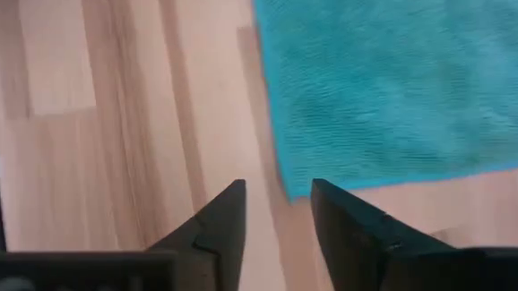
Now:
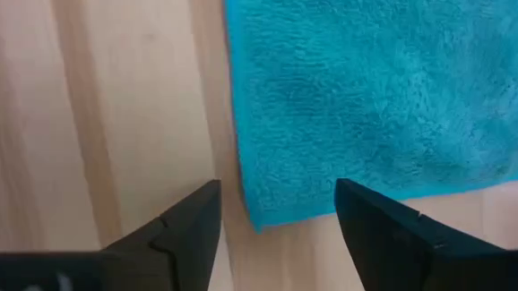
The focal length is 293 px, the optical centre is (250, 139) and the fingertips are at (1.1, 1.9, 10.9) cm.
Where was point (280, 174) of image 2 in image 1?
[305, 163]
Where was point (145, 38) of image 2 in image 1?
[219, 83]
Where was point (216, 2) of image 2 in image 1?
[257, 59]
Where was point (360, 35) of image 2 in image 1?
[351, 71]
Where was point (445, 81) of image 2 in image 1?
[418, 99]
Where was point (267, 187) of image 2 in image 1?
[295, 173]
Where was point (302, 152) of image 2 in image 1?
[319, 149]
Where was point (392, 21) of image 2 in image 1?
[372, 60]
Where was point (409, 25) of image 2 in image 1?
[385, 61]
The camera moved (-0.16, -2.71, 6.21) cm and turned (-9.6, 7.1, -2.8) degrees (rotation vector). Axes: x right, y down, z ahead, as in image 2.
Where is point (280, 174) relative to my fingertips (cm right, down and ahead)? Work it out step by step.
In image 1: (305, 163)
Lens distortion: small
Without the rotation = (305, 163) rotated by (9.6, -7.1, 2.8) degrees = (268, 115)
Disparity in y = 115 - 174 = -59 px
Pixels from centre = 115 - 139 = -24 px
Depth = (focal length * move down - pixels from centre * move ahead) / disparity = (293 * (-2.71) - (-24) * 6.21) / (-59) = (-794.03 - (-149.04)) / (-59) = -644.99 / (-59) = 10.9 cm
Right of the camera = (x - centre x) * depth / focal length = (280 - 250) * 10.9 / 293 = 1.1 cm
Down from the camera = (y - centre y) * depth / focal length = (174 - 139) * 10.9 / 293 = 1.3 cm
Offset = (right, down, depth) - fingertips = (1.1, 1.3, 10.9) - (1.1, 1.9, 10.9) = (0.0, -0.6, 0.0) cm
Would closing now pinch that exact spot? yes
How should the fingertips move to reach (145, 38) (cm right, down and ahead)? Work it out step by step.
In image 1: (219, 83)
Lens distortion: small
Without the rotation = (219, 83) rotated by (9.6, -7.1, 2.8) degrees = (183, 26)
Disparity in x = 183 - 145 = 38 px
Pixels from centre = 183 - 250 = -67 px
Depth = (focal length * move right - pixels from centre * move ahead) / disparity = (293 * (-0.16) - (-67) * 6.21) / 38 = (-46.88 - (-416.07)) / 38 = 369.19 / 38 = 9.7 cm
Right of the camera = (x - centre x) * depth / focal length = (145 - 250) * 9.7 / 293 = -3.5 cm
Down from the camera = (y - centre y) * depth / focal length = (38 - 139) * 9.7 / 293 = -3.3 cm
Offset = (right, down, depth) - fingertips = (-3.5, -3.3, 9.7) - (1.1, 1.9, 10.9) = (-4.6, -5.2, -1.2) cm
Would closing now pinch that exact spot? no
